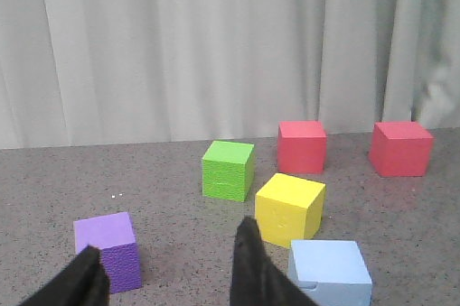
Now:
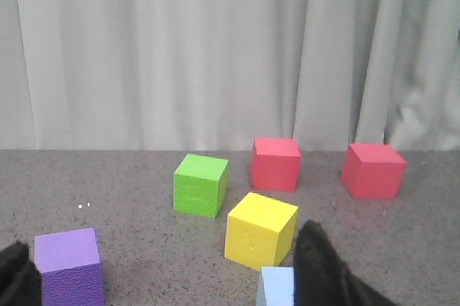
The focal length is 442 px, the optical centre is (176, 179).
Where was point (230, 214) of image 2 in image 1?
[257, 194]
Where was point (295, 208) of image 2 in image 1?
[323, 185]
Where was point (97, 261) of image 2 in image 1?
[132, 241]
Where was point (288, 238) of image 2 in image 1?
[317, 215]
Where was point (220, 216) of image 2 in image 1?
[249, 199]
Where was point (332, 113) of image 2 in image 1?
[356, 94]
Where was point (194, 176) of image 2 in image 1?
[221, 161]
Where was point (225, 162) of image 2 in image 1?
[251, 146]
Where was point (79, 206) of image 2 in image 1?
[113, 196]
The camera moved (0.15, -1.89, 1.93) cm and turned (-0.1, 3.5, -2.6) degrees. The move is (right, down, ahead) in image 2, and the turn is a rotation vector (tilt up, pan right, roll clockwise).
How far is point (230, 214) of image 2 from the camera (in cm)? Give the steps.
In image 1: (257, 194)
Lens distortion: small
Corrected for the turn = (257, 194) rotated by (0.1, -3.5, 2.6) degrees = (229, 196)
Shift in y = 196 - 214 = -18 px
Pixels from centre = 196 - 179 = 17 px
Depth = (focal length * move down - pixels from centre * move ahead) / shift = (442 * (-1.89) - 17 * 1.93) / (-18) = (-835.38 - 32.81) / (-18) = -868.19 / (-18) = 48.2 cm
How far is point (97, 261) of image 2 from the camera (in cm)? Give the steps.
In image 1: (132, 241)
Lens distortion: small
Corrected for the turn = (132, 241) rotated by (0.1, -3.5, 2.6) degrees = (102, 238)
Shift in y = 238 - 261 = -23 px
Pixels from centre = 238 - 179 = 59 px
Depth = (focal length * move down - pixels from centre * move ahead) / shift = (442 * (-1.89) - 59 * 1.93) / (-23) = (-835.38 - 113.87) / (-23) = -949.25 / (-23) = 41.3 cm
